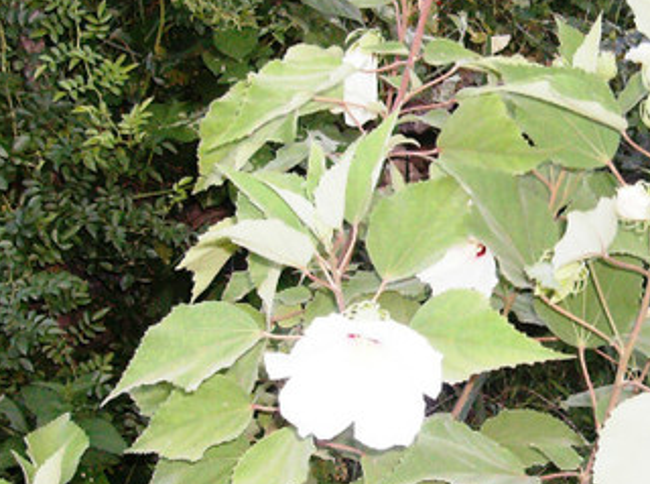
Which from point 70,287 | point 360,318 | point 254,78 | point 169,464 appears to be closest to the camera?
point 360,318

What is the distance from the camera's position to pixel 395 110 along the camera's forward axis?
931mm

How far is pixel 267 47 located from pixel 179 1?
15 cm

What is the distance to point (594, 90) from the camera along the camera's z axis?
914 millimetres

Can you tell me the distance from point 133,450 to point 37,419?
3.32ft

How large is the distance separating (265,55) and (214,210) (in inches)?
12.8

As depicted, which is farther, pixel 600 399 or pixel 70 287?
pixel 70 287

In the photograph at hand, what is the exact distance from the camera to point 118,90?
6.32 ft

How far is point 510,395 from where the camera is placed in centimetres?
228

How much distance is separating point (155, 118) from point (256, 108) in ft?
3.53

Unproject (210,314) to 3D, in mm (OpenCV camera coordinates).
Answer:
(-79, 50, 862)

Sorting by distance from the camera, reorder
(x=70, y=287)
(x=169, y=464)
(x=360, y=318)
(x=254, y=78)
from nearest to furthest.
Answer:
(x=360, y=318), (x=254, y=78), (x=169, y=464), (x=70, y=287)

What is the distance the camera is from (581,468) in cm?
109

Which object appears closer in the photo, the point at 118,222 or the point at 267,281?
the point at 267,281

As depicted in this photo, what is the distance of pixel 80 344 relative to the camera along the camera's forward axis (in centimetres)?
210

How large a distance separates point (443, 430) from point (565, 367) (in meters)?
1.36

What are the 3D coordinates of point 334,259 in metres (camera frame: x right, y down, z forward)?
(0.01, 0.01, 0.88)

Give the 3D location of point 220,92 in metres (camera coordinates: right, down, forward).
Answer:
(-0.17, -0.25, 2.03)

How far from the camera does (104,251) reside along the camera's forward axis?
6.70 ft

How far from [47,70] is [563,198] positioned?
109 cm

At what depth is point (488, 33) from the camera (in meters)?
2.38

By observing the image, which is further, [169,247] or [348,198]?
[169,247]

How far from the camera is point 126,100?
205 centimetres
